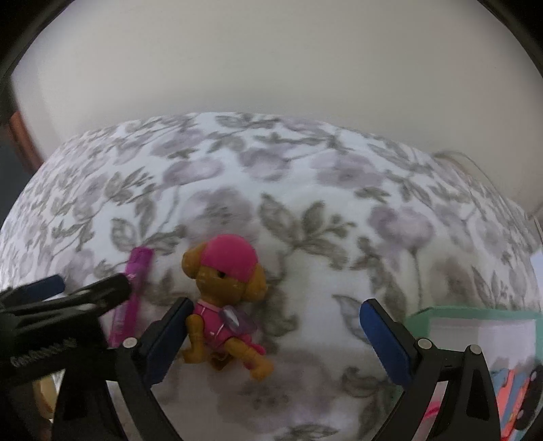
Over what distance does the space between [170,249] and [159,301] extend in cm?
4.1

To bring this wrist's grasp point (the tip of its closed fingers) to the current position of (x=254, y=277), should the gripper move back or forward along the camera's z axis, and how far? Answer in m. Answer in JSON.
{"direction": "back", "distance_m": 0.018}

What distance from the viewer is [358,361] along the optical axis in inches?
4.12

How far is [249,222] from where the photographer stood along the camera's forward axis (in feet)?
0.52

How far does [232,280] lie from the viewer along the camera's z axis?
0.10 m

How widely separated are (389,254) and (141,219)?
21.3 cm

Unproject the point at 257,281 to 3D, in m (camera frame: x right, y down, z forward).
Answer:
(-0.010, 0.023, 0.112)

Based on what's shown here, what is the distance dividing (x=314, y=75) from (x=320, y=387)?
0.34m

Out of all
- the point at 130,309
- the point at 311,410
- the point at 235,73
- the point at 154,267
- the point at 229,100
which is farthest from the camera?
the point at 229,100

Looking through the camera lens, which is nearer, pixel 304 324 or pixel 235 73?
pixel 304 324

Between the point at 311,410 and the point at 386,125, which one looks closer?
the point at 311,410

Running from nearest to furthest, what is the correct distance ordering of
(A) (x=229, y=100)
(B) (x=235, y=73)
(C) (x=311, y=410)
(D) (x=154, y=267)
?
(C) (x=311, y=410)
(D) (x=154, y=267)
(B) (x=235, y=73)
(A) (x=229, y=100)

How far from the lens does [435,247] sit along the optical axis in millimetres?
146

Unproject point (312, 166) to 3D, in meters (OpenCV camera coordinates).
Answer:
(0.037, -0.071, 0.195)

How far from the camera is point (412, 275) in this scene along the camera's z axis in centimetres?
13.4

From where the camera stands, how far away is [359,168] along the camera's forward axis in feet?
0.64

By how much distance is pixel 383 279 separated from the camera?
0.437ft

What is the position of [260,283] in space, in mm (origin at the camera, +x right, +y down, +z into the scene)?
(-8, 24, 113)

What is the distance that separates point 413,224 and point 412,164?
10.7 cm

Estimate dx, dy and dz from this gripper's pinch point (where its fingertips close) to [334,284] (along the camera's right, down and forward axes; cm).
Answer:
(3.8, -0.6, 0.3)

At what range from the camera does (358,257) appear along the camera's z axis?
142mm

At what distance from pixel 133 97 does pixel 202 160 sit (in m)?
0.31

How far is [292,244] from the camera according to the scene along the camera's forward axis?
14.8 centimetres

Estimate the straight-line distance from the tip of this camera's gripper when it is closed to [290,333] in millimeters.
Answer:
25

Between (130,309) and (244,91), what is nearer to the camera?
(130,309)

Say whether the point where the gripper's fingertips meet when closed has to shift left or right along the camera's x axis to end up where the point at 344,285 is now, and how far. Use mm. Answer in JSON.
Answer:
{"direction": "right", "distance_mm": 45}
